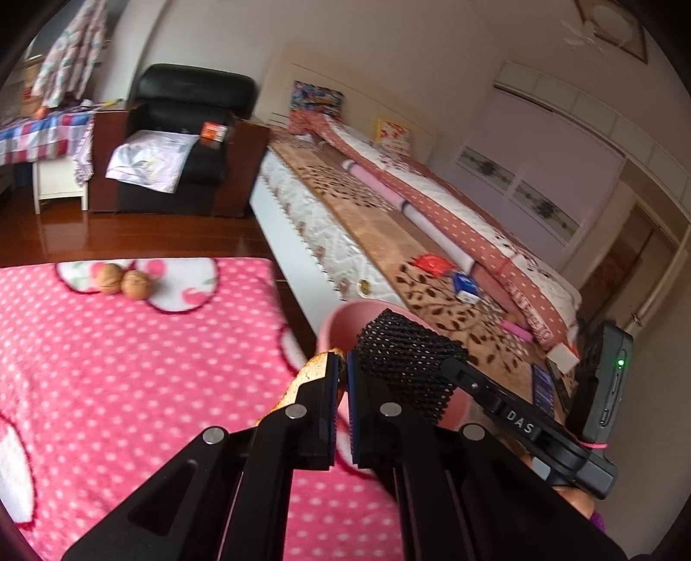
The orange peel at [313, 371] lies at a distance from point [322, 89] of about 78 in.
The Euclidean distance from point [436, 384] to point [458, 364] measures 1 in.
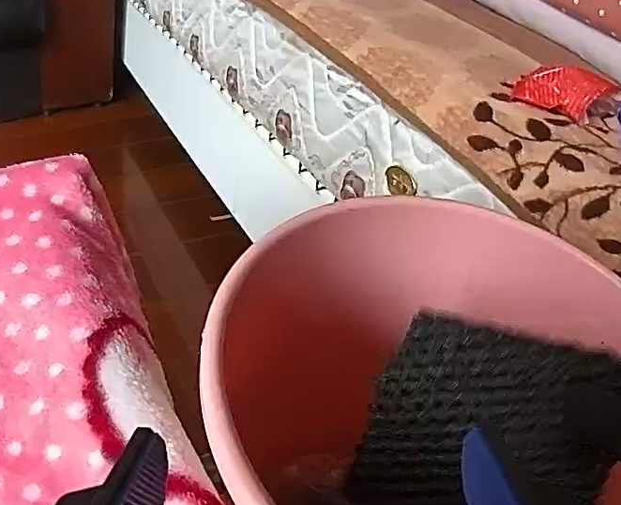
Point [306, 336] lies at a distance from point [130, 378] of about 4 in.
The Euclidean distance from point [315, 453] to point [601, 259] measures 9 in.
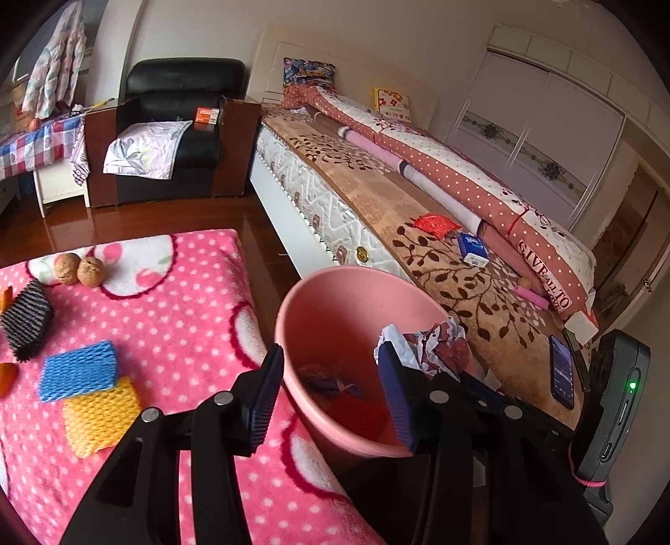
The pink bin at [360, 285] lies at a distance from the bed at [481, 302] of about 9 in.
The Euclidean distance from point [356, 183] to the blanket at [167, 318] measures 21 in.
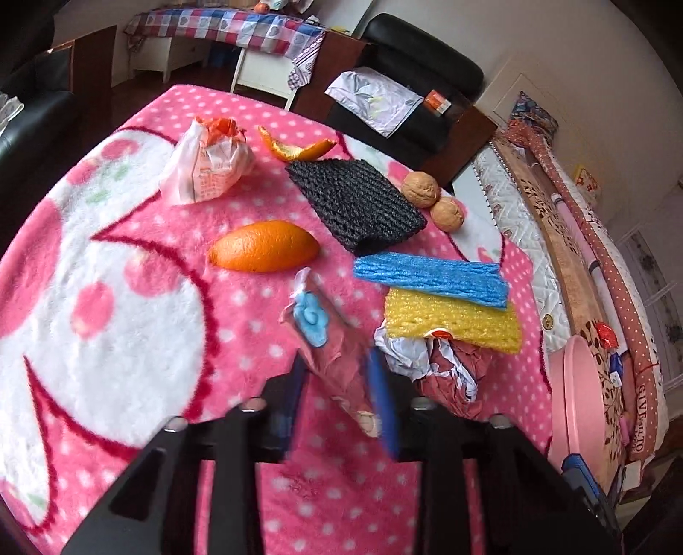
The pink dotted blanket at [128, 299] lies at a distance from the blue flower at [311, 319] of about 4 in.
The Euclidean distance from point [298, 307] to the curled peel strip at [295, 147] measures 6 in.
